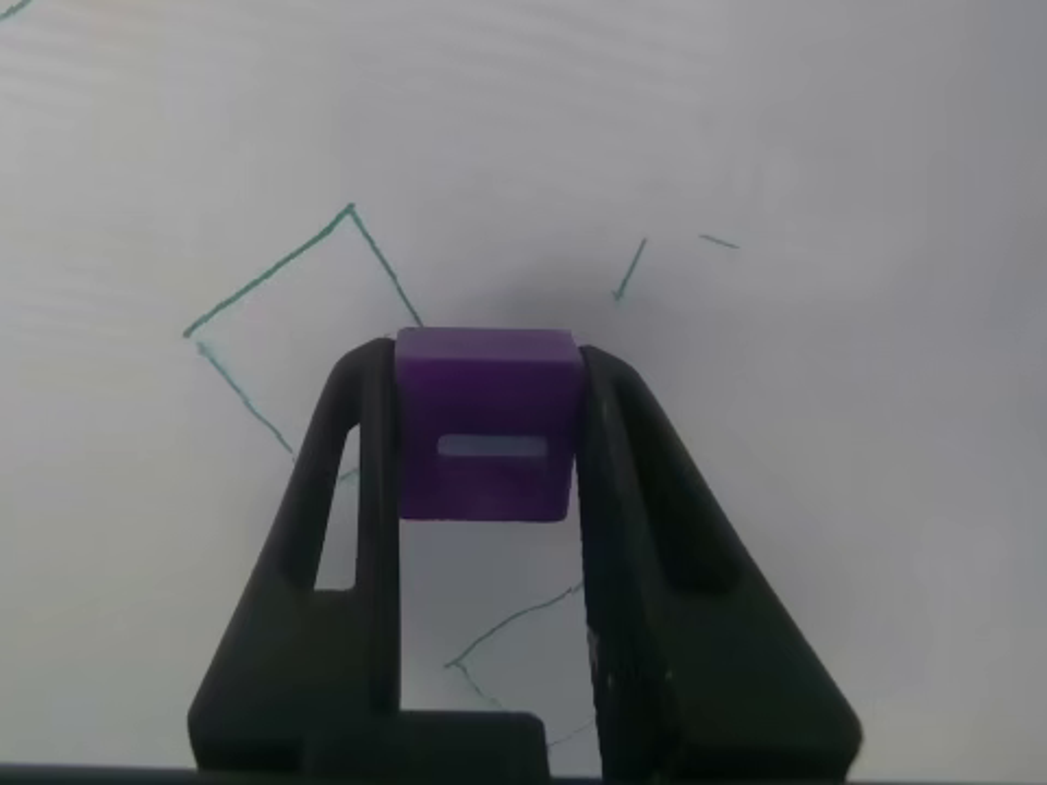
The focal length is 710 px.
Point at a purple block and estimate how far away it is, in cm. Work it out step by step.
Pixel: (491, 382)
Opposite edges: (489, 330), (489, 520)
Size in pixels = 520 - 330 = 190 px
True size ≈ 3.3 cm
Depth = focal length * true size / size in pixels = 710 * 3.3 / 190 = 12.3 cm
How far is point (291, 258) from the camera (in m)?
0.146
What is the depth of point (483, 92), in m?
0.133
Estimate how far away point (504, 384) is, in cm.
11.3
